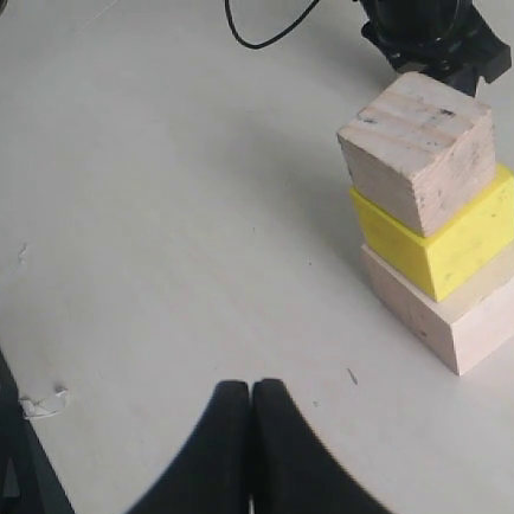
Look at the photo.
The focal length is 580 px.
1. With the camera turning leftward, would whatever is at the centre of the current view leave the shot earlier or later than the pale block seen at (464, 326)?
later
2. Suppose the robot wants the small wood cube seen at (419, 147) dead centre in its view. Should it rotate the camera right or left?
right
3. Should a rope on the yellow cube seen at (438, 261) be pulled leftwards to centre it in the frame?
yes
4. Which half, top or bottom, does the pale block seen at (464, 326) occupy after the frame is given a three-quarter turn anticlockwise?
bottom
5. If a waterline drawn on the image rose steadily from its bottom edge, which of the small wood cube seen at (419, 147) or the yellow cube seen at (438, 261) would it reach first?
the yellow cube
